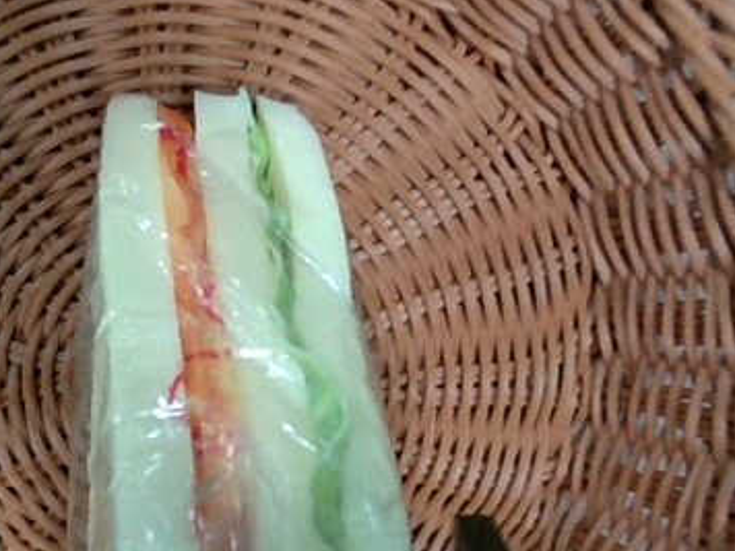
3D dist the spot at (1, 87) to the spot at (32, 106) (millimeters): 9
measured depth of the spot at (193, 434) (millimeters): 127
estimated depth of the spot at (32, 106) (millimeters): 192
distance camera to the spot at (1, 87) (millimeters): 191
